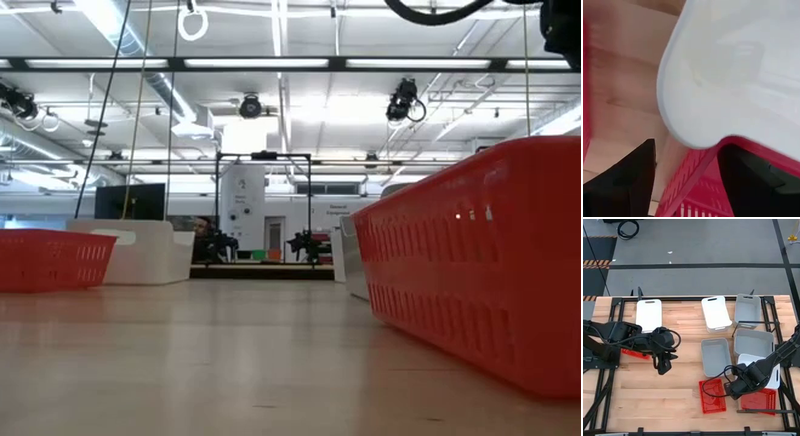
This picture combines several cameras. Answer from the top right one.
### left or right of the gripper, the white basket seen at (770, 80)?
right

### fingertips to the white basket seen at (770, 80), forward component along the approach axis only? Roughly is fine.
8 cm

